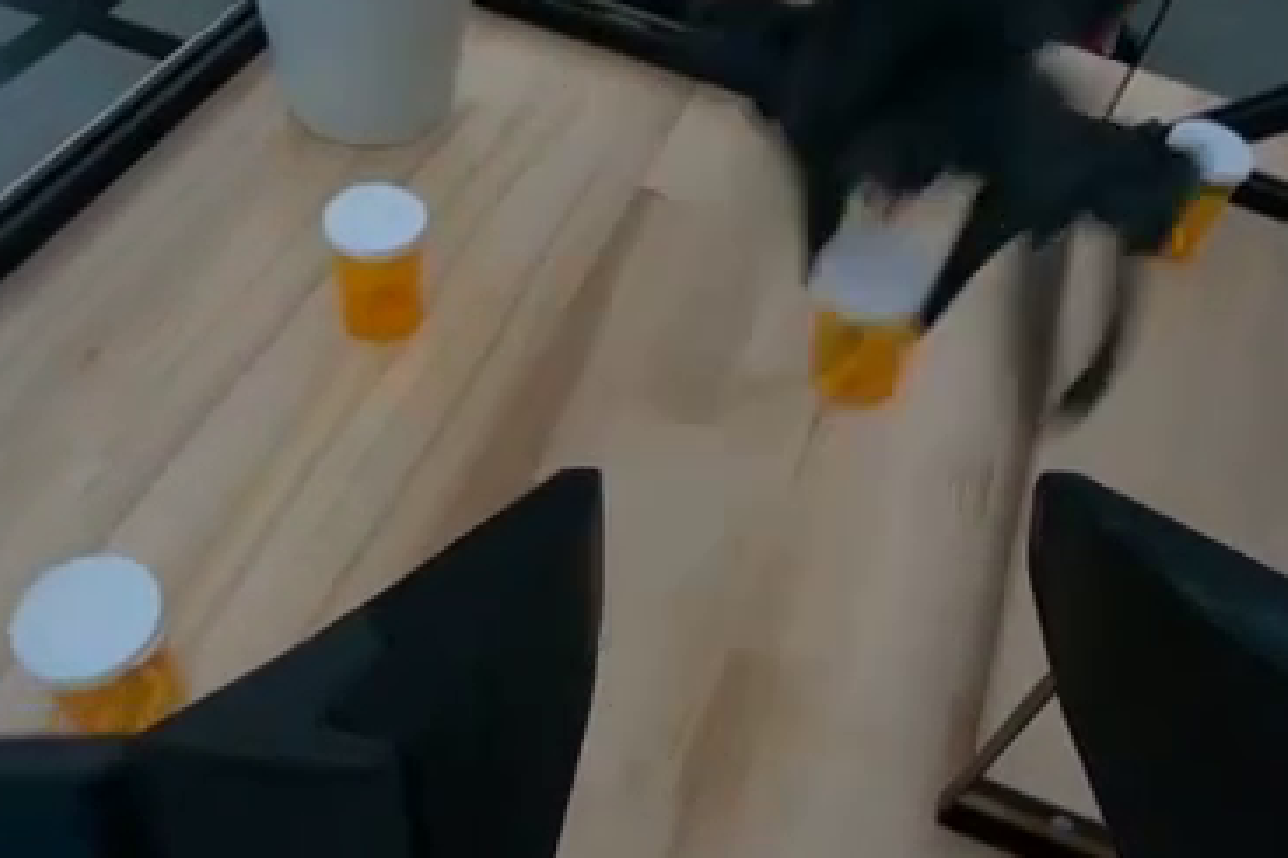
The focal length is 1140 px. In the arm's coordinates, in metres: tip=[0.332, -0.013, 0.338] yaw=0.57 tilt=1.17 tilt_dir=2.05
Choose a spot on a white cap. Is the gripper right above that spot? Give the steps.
White cap: at (89, 611)
Spot straight below the gripper: below the image
Error right in the image ~ -0.176 m
Error up in the image ~ 0.142 m
Image right, in the arm's axes = (cos(yaw), sin(yaw)) = (cos(0.57), sin(0.57)) = (0.842, 0.540)
Image up, in the arm's axes = (-sin(yaw), cos(yaw)) = (-0.540, 0.842)
Move = error right * image right + error up * image up = -0.176 * (0.842, 0.540) + 0.142 * (-0.540, 0.842) = (-0.225, 0.025) m
Target = tip + move = (0.332, -0.013) + (-0.225, 0.025) = (0.107, 0.012) m
Length of the move = sqrt((-0.225)**2 + 0.025**2) = 0.226 m
Lined up (within 0.02 m)? 0.226 >= 0.02, so no
